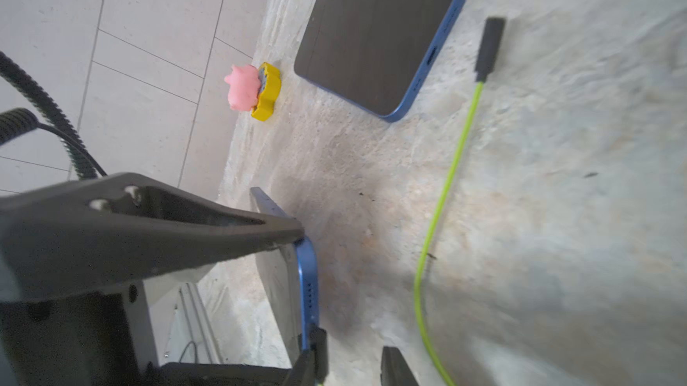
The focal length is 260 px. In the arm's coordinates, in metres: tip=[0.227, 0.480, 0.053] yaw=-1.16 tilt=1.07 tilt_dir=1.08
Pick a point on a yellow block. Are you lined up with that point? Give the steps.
Yellow block: at (261, 113)
Where the gripper would land if it went straight down: (361, 361)
Error right in the picture: about -0.174 m
Error up in the picture: about 0.198 m
Picture right, in the arm's axes = (cos(yaw), sin(yaw)) = (cos(-1.16), sin(-1.16)) = (0.399, -0.917)
Picture up, in the arm's axes = (-sin(yaw), cos(yaw)) = (0.917, 0.399)
Move = error right * picture right + error up * picture up = -0.174 * (0.399, -0.917) + 0.198 * (0.917, 0.399) = (0.112, 0.239) m
Goal = tip + move = (0.227, 0.480) + (0.112, 0.239) = (0.339, 0.719) m
Length of the move = sqrt(0.112^2 + 0.239^2) = 0.264 m
Lined up (within 0.02 m)? 0.264 >= 0.02, so no
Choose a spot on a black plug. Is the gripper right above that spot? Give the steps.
Black plug: at (496, 23)
Where the gripper would land if it went straight down: (361, 361)
Error right in the picture: about 0.055 m
Error up in the picture: about 0.112 m
Picture right, in the arm's axes = (cos(yaw), sin(yaw)) = (cos(-1.16), sin(-1.16)) = (0.399, -0.917)
Picture up, in the arm's axes = (-sin(yaw), cos(yaw)) = (0.917, 0.399)
Move = error right * picture right + error up * picture up = 0.055 * (0.399, -0.917) + 0.112 * (0.917, 0.399) = (0.125, -0.006) m
Goal = tip + move = (0.227, 0.480) + (0.125, -0.006) = (0.352, 0.474) m
Length of the move = sqrt(0.125^2 + (-0.006)^2) = 0.125 m
Lined up (within 0.02 m)? 0.125 >= 0.02, so no
